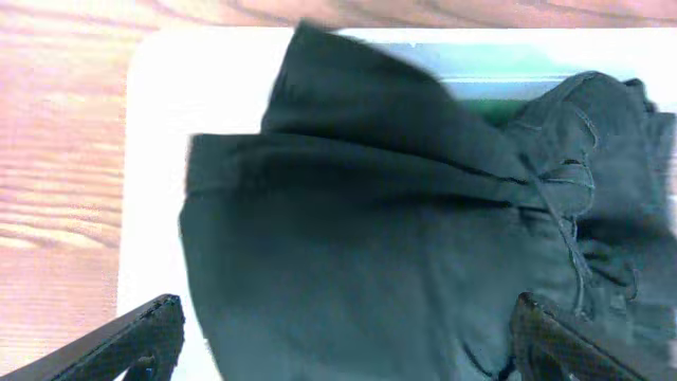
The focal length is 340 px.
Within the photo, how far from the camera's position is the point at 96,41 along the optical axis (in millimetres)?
322

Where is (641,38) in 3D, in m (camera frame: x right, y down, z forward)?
(0.174, -0.088, 0.197)

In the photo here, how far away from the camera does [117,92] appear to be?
1.042 feet

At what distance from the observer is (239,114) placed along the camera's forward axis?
223 millimetres

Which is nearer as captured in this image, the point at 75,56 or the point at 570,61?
the point at 570,61

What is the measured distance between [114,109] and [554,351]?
1.213 ft

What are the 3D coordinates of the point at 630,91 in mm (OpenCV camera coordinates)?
(197, -68, 231)

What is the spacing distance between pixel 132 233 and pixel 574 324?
0.19 metres

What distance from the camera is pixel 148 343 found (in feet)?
0.26

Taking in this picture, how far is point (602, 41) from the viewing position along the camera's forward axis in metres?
0.20

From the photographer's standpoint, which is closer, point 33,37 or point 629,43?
point 629,43

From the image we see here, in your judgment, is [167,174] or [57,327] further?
[57,327]

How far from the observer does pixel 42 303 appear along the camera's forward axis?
11.73 inches

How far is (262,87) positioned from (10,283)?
29.6cm

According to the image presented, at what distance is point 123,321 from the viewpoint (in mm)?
75

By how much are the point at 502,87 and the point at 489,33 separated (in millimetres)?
55

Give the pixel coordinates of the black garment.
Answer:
(369,243)

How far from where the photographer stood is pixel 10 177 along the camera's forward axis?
308 millimetres
